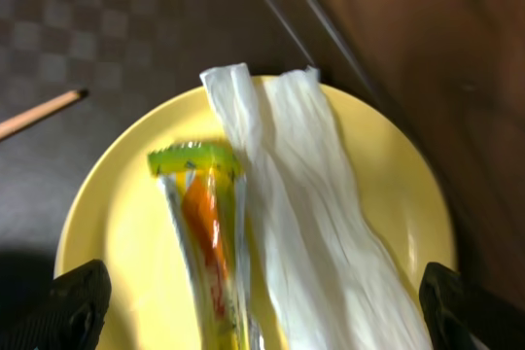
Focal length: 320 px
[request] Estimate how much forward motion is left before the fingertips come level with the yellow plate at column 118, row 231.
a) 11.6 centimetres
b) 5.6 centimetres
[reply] b) 5.6 centimetres
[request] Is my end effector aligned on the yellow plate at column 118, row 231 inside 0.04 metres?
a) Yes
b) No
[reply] b) No
